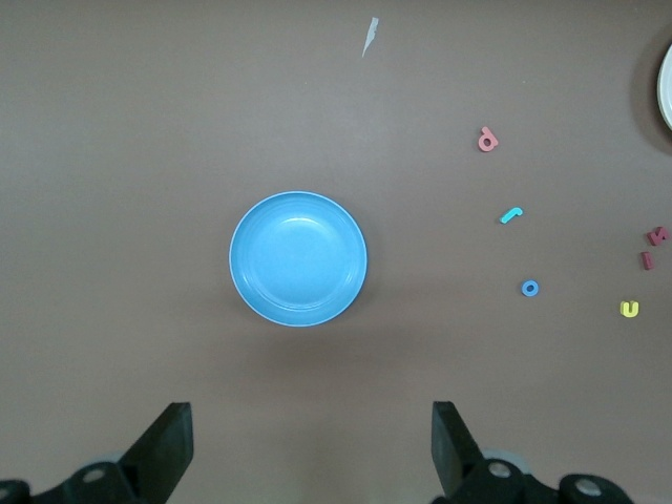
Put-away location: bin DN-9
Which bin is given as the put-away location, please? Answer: The put-away location is bin DN-9.
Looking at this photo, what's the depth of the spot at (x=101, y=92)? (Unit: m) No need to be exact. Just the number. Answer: 0.57
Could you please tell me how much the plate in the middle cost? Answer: I'm sorry, but the photo doesn't show what it cost.
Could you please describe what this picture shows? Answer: A blue plate sits on a plain greyish-brown surface with several small colourful letters to its right, a white scrap near the top, part of a white round object at the right edge, and two dark gripper fingers at the bottom.
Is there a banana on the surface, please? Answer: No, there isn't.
